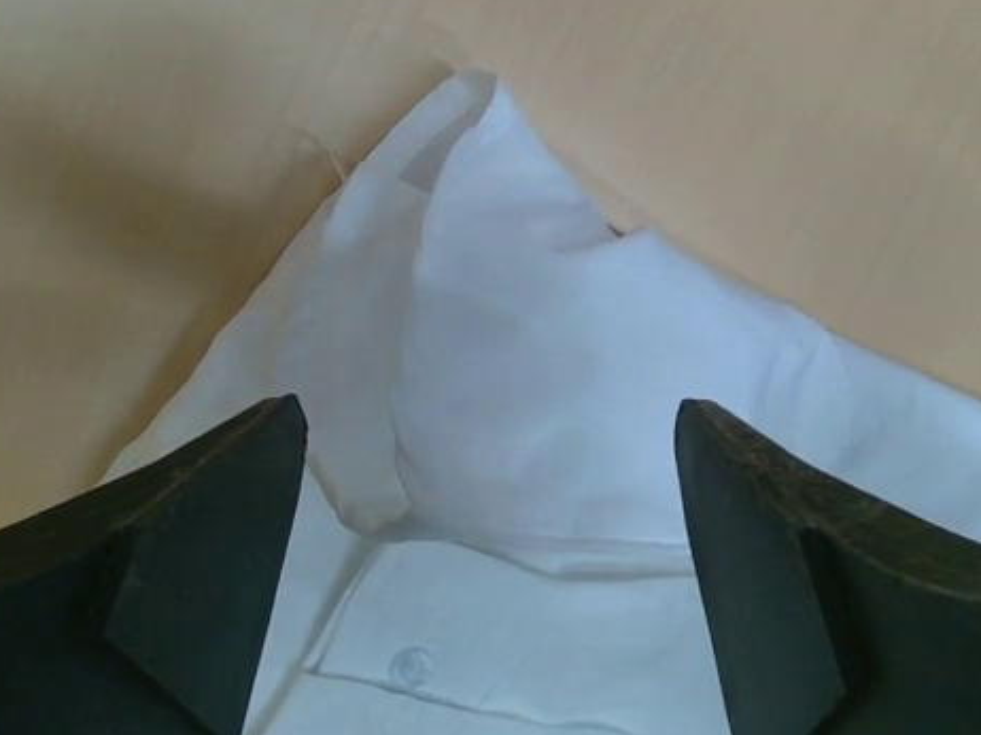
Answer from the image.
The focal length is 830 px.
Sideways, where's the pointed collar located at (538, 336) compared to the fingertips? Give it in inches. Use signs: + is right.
0.4

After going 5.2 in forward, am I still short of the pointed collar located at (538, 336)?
no

